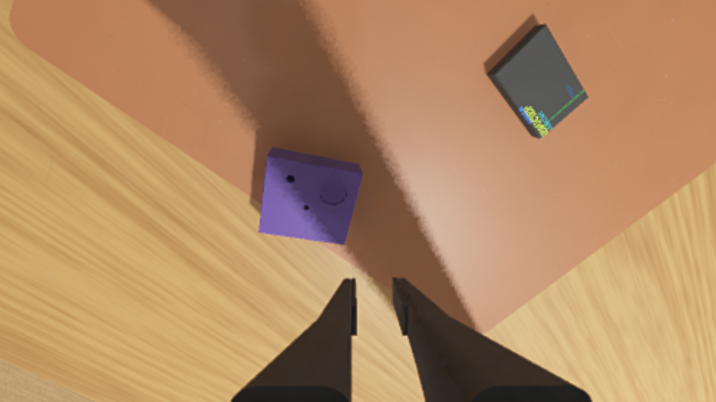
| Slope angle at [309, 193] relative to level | 0 deg |
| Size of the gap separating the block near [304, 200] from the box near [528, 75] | 104 mm |
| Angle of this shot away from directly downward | 25 deg |
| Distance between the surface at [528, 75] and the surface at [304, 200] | 168 mm |
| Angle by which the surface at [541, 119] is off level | 0 deg |
